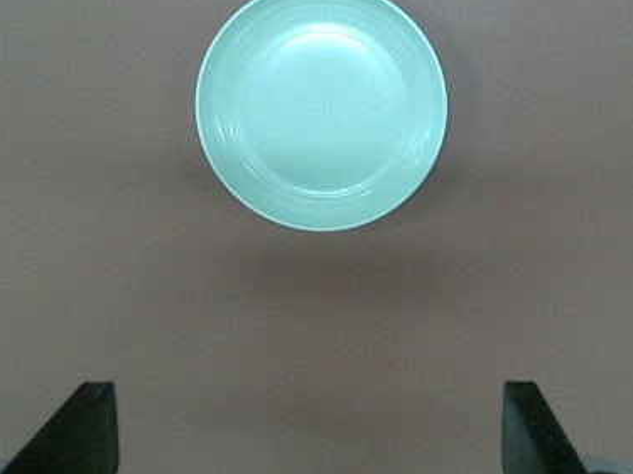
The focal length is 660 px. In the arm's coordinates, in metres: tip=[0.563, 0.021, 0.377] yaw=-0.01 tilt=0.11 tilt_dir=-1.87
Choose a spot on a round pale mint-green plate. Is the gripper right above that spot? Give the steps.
Round pale mint-green plate: pixel (319, 107)
Going straight down, the gripper lands at: (355, 133)
Error right in the image ~ -0.028 m
Error up in the image ~ 0.022 m
Image right, in the arm's axes = (cos(yaw), sin(yaw)) = (cos(-0.01), sin(-0.01)) = (1.000, -0.010)
Image up, in the arm's axes = (-sin(yaw), cos(yaw)) = (0.010, 1.000)
Move = error right * image right + error up * image up = -0.028 * (1.000, -0.010) + 0.022 * (0.010, 1.000) = (-0.028, 0.022) m
Target = tip + move = (0.563, 0.021) + (-0.028, 0.022) = (0.535, 0.043) m
Length of the move = sqrt((-0.028)**2 + 0.022**2) = 0.036 m
Lined up (within 0.02 m)? 0.036 >= 0.02, so no
